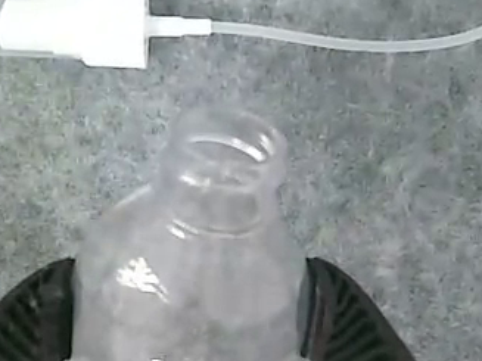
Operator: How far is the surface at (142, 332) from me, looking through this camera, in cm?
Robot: I'd say 13.3 cm.
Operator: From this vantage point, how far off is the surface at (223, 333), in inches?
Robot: Looks like 5.4 in.
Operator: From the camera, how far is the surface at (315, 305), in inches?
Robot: 5.1 in or so.
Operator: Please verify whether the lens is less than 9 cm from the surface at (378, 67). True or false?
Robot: False
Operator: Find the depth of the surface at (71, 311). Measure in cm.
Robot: Maybe 12.5 cm.
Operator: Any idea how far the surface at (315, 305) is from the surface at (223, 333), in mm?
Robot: Roughly 21 mm.
